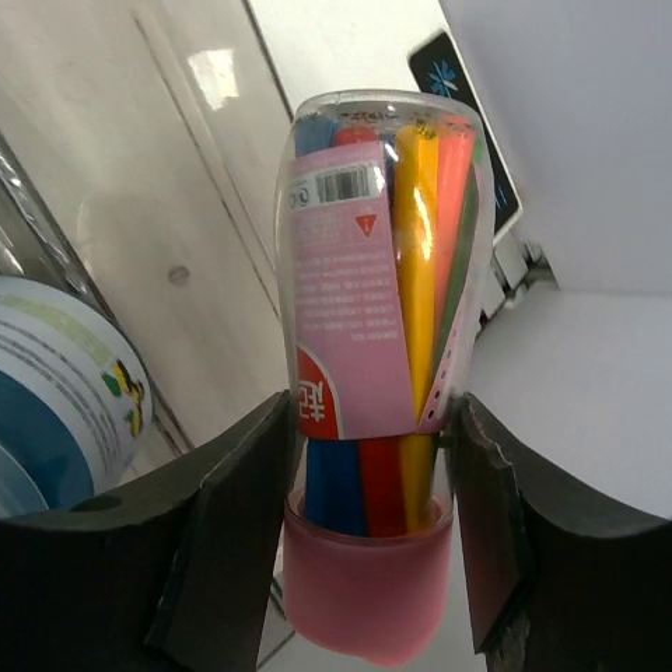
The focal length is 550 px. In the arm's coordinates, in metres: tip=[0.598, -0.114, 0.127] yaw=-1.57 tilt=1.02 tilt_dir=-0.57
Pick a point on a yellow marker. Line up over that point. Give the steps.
Yellow marker: pixel (416, 140)
Going straight down, the gripper lands at: (373, 405)
Gap right in the image ≈ -0.012 m, after correcting for the viewing angle (in raw pixels, the point is right of the landing spot)
Gap up in the image ≈ 0.062 m
Image right, in the arm's axes = (cos(yaw), sin(yaw)) = (cos(-1.57), sin(-1.57)) = (0.001, -1.000)
Image up, in the arm's axes = (-sin(yaw), cos(yaw)) = (1.000, 0.001)
Move = gap right × image right + gap up × image up = -0.012 × (0.001, -1.000) + 0.062 × (1.000, 0.001) = (0.062, 0.012) m
Goal = tip + move = (0.598, -0.114) + (0.062, 0.012) = (0.660, -0.102) m
Length of the move = √(0.062² + 0.012²) = 0.063 m
Lined up already (within 0.02 m)? 0.063 ≥ 0.02, so no
